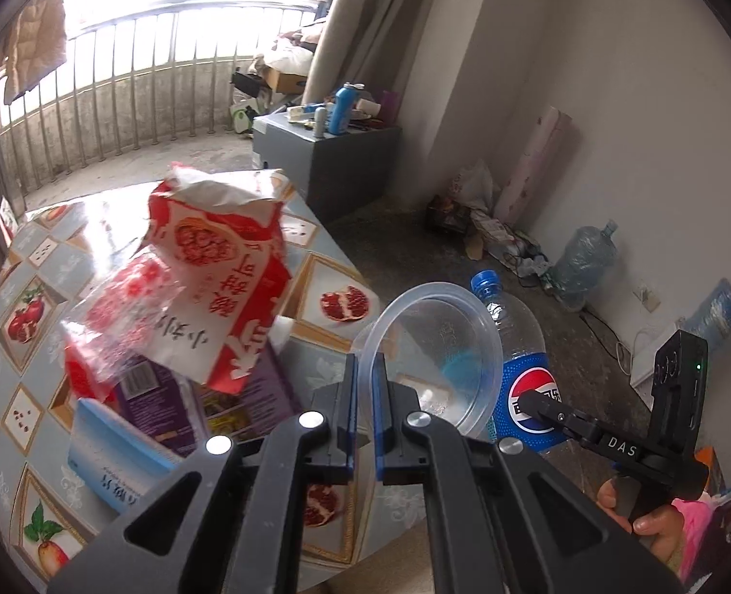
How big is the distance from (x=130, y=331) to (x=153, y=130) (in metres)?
2.210

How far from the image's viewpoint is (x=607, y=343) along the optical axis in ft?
3.827

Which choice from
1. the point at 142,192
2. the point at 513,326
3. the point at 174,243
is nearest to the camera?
the point at 513,326

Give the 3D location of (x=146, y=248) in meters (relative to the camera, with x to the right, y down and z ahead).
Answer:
(-0.216, -0.046, 0.230)

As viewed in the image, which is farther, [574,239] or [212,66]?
[212,66]

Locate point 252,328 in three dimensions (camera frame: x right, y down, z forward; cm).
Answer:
(-9.2, 2.6, 23.0)

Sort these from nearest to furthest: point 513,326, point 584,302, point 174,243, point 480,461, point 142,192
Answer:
1. point 480,461
2. point 513,326
3. point 174,243
4. point 142,192
5. point 584,302

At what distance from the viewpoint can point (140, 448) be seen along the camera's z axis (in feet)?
0.500

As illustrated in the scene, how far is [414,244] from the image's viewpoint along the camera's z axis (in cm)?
127.9

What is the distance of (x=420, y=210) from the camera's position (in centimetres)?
147.8

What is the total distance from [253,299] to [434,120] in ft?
4.167

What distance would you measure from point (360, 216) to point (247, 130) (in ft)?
3.940

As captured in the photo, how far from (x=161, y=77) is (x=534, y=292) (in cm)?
262.7

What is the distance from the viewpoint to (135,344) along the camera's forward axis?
0.181 m

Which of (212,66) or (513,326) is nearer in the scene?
(513,326)

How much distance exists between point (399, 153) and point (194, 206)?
140.1 cm

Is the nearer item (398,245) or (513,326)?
(513,326)

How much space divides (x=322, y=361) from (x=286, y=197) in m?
0.309

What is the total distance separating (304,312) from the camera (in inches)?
12.97

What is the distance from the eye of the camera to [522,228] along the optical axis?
1.566m

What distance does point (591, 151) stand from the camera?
1.058 m

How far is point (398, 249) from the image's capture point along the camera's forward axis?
4.022 ft

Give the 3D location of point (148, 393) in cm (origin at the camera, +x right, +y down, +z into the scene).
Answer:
(-18.6, 8.4, 19.4)
